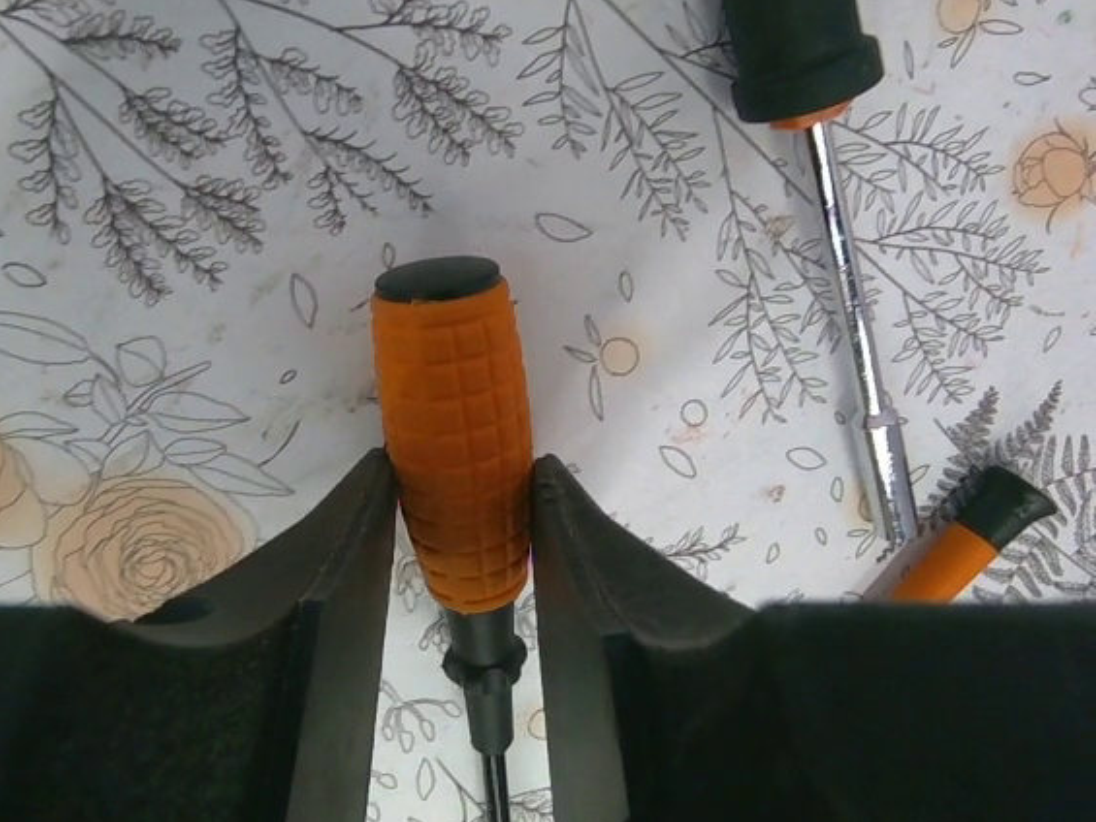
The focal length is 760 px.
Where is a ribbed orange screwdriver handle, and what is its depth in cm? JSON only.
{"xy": [451, 375], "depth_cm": 11.9}
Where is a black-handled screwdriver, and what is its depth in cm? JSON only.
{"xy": [805, 55], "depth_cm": 12.4}
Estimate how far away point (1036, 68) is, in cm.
15.6
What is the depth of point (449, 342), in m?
0.117
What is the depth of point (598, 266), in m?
0.148
